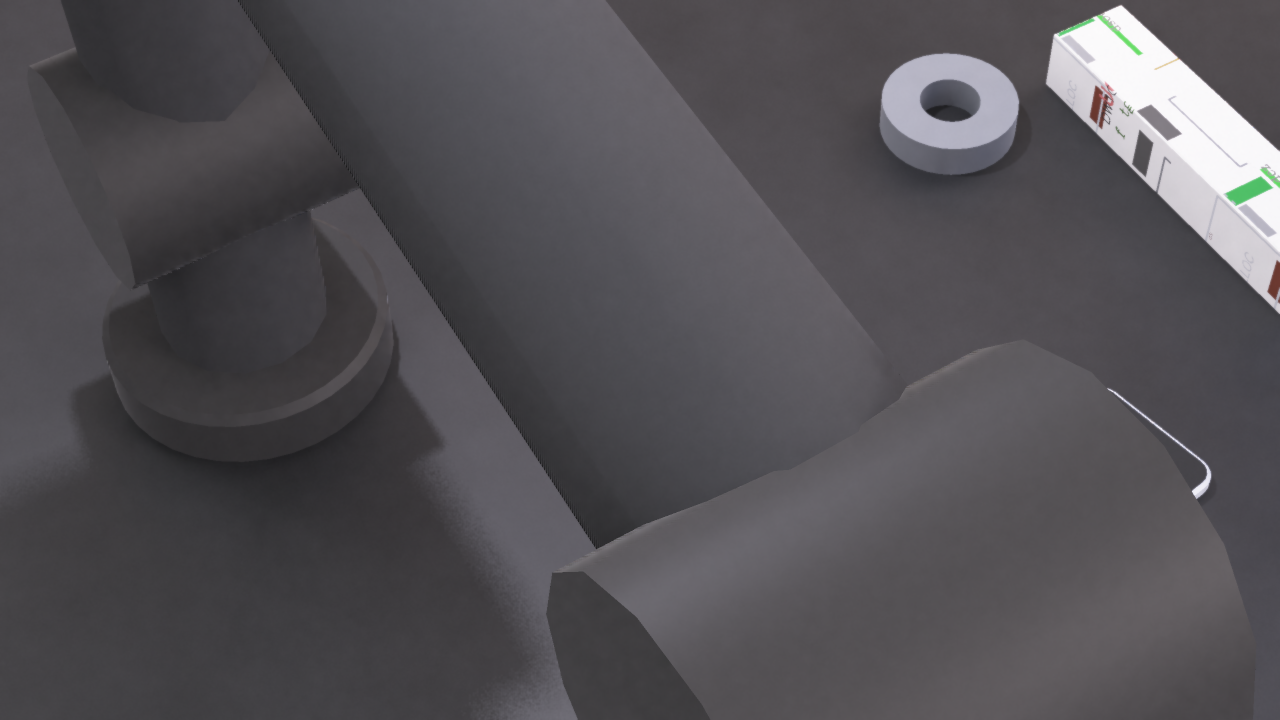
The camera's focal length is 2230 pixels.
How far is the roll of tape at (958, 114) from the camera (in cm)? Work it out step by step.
Real size ≈ 7.1 cm
Endpoints: (881, 107), (1016, 120)
Size in pixels = √((1016 - 881)² + (120 - 107)²) = 136 px
Depth = focal length × real size / size in pixels = 2230 × 7.1 / 136 = 116.4 cm
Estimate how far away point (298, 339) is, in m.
1.048
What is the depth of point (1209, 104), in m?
1.142
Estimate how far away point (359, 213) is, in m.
1.157
